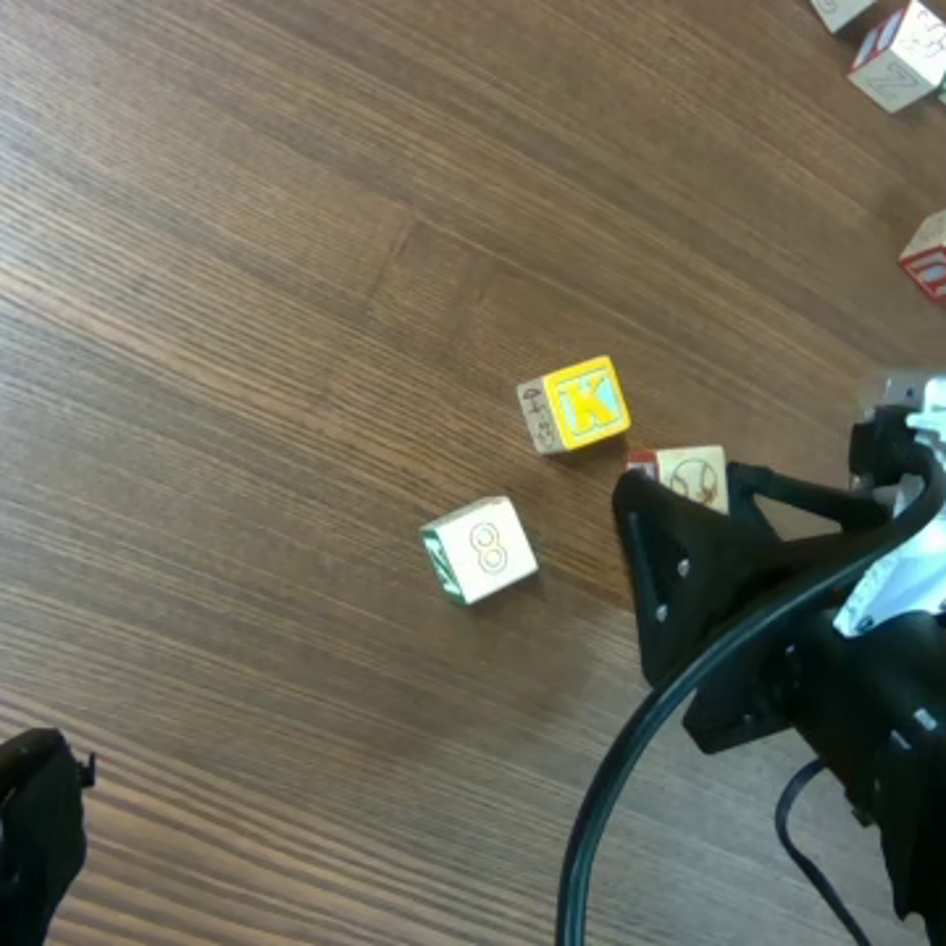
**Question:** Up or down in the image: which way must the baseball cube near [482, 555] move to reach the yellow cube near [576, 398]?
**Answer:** Up

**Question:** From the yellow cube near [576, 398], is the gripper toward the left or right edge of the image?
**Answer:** Left

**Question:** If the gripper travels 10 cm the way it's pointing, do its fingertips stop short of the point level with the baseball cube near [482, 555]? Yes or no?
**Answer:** Yes

